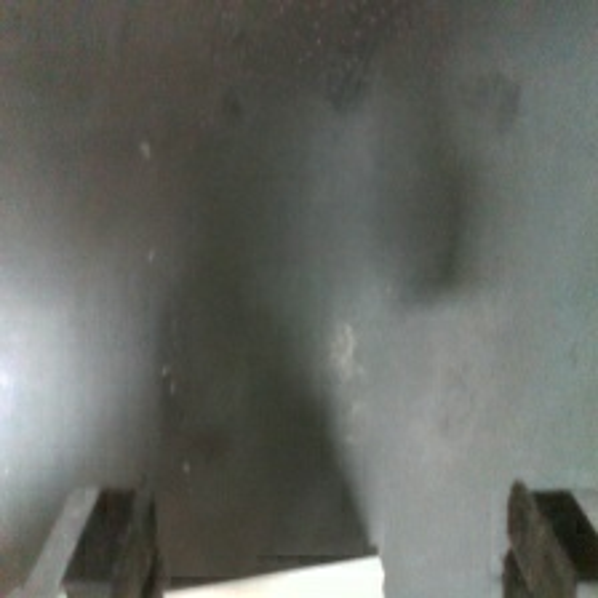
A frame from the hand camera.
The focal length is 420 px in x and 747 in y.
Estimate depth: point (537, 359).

11.0cm

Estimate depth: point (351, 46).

8.3cm

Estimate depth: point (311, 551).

11.4cm

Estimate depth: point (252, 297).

9.2cm

